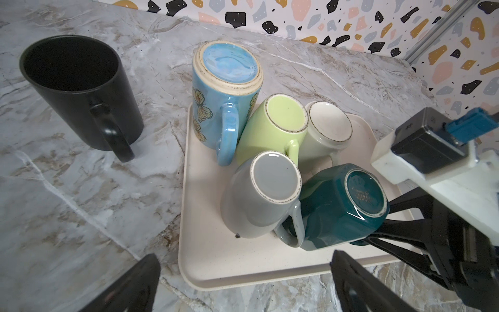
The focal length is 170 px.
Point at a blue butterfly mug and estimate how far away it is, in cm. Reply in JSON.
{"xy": [224, 108], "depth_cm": 19.3}
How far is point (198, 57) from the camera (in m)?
0.190
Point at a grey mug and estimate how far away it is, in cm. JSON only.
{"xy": [259, 197], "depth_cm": 15.1}
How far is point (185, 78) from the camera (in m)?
0.329
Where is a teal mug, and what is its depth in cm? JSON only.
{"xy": [340, 208], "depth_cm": 16.7}
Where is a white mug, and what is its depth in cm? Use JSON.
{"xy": [327, 129], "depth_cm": 24.1}
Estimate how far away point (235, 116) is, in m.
0.192
